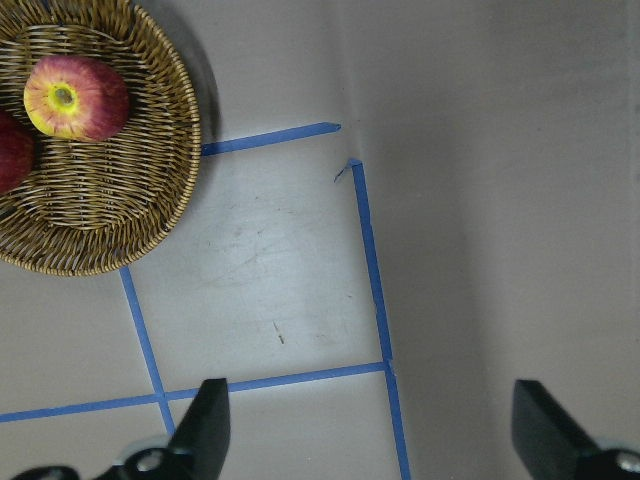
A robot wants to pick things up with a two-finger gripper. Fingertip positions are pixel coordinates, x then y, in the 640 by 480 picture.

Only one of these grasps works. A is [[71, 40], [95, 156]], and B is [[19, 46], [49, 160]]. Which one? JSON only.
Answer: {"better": "A", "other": "slips"}

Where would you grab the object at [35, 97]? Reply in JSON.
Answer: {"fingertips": [[77, 42], [88, 153]]}

